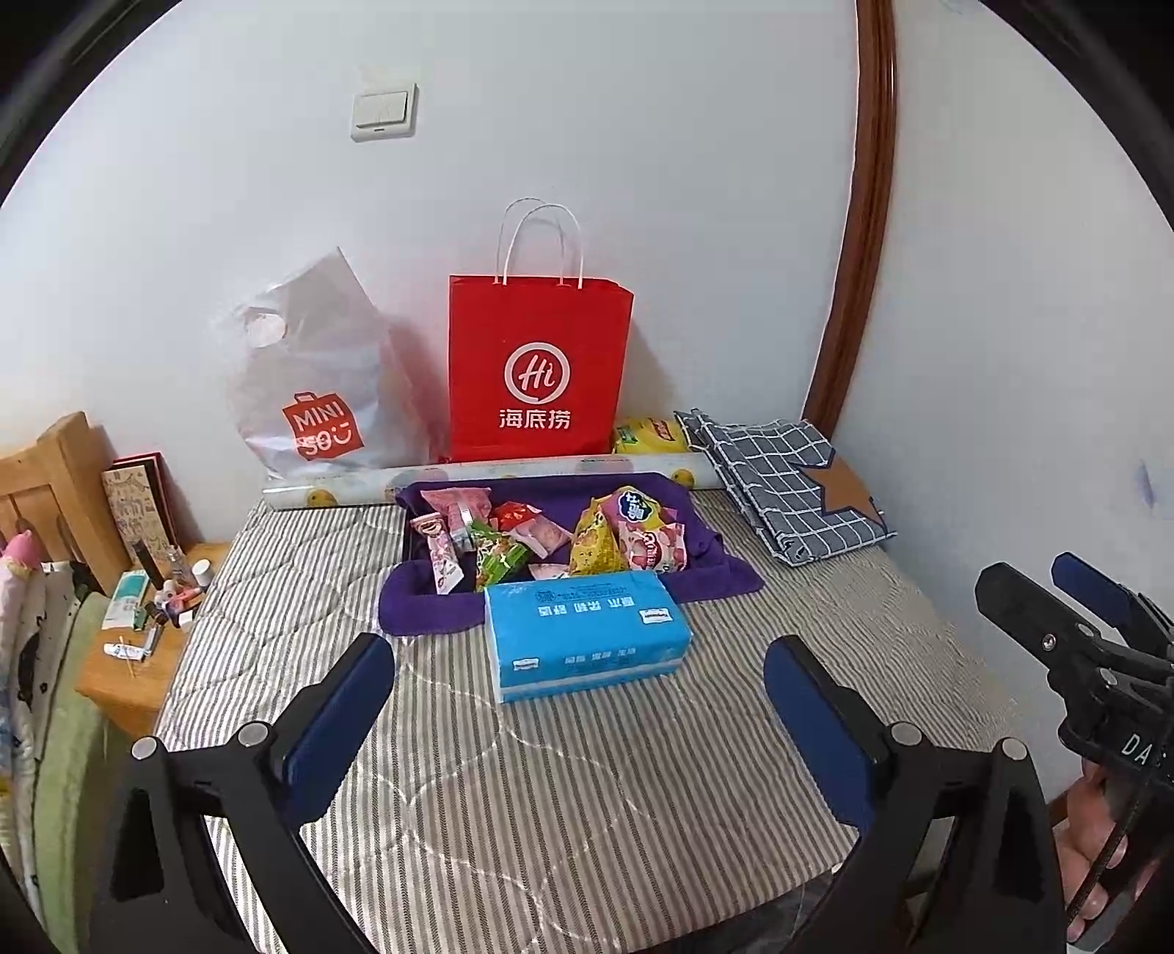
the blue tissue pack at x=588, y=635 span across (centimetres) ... 9.3
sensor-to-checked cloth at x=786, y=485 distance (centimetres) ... 63.2
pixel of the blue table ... Blue table not visible
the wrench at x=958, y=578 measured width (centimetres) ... Not visible
